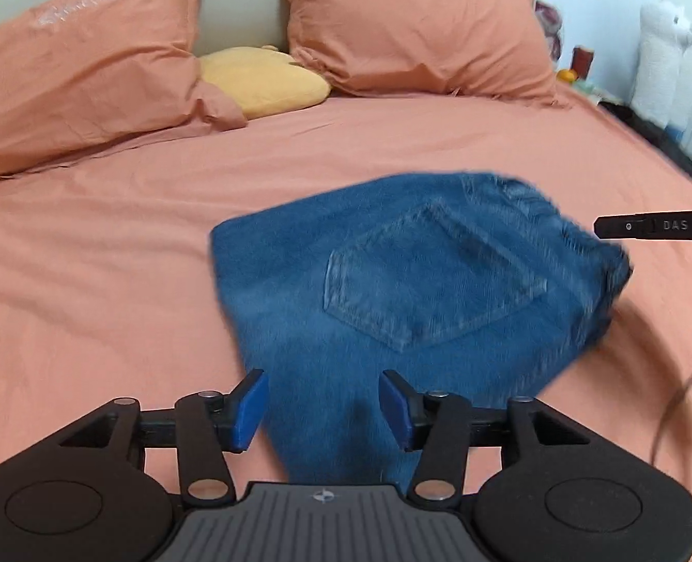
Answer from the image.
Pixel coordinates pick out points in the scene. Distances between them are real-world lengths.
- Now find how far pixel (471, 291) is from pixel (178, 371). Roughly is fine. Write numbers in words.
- Twenty-three centimetres.
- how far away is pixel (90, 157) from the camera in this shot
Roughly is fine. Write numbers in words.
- Forty-eight centimetres.
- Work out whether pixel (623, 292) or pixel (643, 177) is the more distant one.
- Pixel (643, 177).
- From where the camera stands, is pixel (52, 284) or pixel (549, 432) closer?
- Pixel (549, 432).
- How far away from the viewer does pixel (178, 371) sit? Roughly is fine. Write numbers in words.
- Twenty-five centimetres.
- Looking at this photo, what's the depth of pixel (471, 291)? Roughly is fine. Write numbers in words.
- Twenty-eight centimetres.
